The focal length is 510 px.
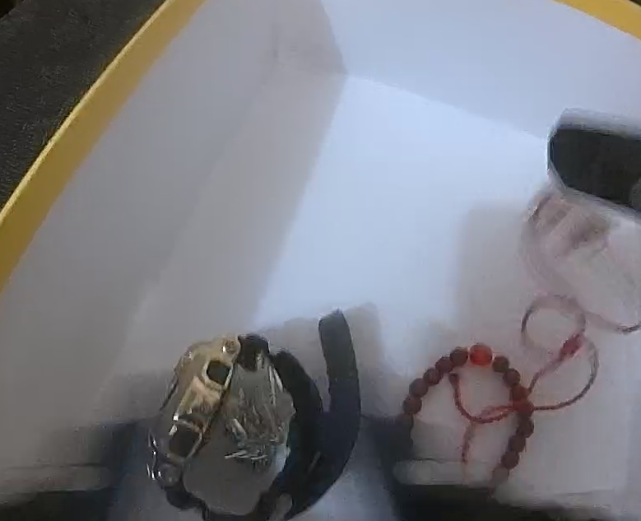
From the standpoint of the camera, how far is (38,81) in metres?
0.264

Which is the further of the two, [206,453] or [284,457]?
[284,457]

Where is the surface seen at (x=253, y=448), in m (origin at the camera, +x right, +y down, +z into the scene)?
(-0.021, 0.063, 0.159)

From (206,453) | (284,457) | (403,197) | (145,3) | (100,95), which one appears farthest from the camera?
(145,3)

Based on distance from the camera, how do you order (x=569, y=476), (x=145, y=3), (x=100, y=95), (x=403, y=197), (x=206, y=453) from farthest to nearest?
(x=145, y=3) > (x=403, y=197) > (x=569, y=476) > (x=206, y=453) > (x=100, y=95)

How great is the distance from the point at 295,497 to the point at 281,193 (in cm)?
13.9

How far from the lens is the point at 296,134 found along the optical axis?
25.9cm

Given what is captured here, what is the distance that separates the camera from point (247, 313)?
0.208 meters

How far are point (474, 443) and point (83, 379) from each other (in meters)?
0.155

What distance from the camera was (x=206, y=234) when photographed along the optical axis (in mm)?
224

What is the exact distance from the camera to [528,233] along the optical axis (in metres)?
0.247

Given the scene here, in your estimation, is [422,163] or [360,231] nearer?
[360,231]

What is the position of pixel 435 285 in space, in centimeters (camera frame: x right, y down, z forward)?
(5.3, 1.1, 22.6)

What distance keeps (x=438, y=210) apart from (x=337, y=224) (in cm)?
5.2

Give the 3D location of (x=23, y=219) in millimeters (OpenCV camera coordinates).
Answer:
(-71, -10, 106)

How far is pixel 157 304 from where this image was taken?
0.204 meters

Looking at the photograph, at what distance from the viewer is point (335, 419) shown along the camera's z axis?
0.578 feet

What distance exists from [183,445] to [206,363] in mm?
27

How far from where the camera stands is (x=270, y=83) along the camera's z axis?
0.273 m

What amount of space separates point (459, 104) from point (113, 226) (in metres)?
0.211

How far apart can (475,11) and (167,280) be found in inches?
7.77

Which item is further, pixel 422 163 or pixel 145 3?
pixel 145 3

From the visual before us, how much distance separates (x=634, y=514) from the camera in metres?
0.181
